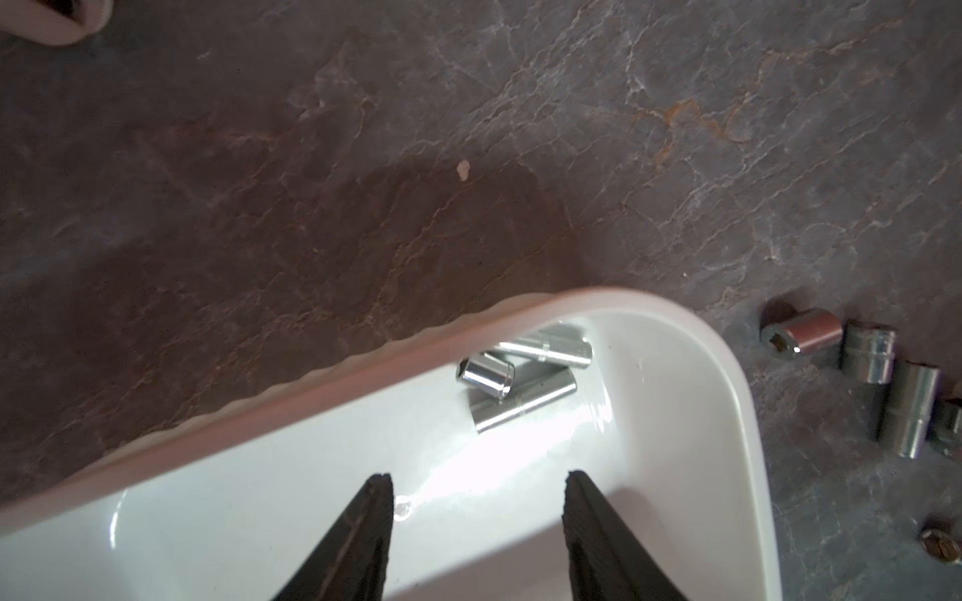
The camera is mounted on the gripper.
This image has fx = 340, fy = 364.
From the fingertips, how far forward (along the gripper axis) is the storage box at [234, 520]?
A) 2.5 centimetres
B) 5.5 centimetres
A

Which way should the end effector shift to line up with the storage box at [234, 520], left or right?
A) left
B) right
A

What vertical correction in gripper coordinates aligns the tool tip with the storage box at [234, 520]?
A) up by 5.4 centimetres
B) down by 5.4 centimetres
B

